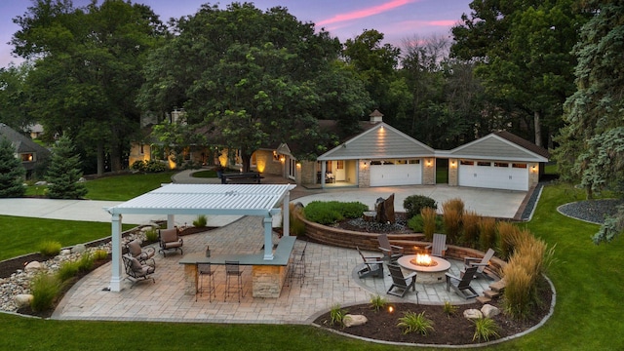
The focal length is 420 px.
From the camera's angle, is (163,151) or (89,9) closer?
(163,151)

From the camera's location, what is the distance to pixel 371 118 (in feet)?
99.8

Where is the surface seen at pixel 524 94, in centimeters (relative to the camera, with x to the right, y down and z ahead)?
(1367, -525, 2686)

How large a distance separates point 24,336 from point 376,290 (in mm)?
7456

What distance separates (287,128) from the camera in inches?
979

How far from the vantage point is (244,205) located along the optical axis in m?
10.5

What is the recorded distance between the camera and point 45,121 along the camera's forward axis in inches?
1325

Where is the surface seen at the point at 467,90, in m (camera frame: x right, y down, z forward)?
(13.86, -7.60, 37.12)

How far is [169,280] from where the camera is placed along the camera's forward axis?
1102 centimetres

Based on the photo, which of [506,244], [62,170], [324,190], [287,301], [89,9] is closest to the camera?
[287,301]

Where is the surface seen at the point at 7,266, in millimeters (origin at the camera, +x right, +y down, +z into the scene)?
(-8530, 2552, 11664)

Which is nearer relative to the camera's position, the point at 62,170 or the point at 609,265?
the point at 609,265

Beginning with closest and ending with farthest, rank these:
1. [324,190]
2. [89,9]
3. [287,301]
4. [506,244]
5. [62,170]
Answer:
[287,301] → [506,244] → [62,170] → [324,190] → [89,9]

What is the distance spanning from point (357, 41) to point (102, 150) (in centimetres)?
2534

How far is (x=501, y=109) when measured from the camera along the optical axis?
36.9 metres

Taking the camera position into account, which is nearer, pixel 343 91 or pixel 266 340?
pixel 266 340

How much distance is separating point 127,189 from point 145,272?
19.2m

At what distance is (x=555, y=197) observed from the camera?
1983cm

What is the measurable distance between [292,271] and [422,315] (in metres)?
4.21

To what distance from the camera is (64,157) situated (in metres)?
22.6

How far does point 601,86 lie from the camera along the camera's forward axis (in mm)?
9375

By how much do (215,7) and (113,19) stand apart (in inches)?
647

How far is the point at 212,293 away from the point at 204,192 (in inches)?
144
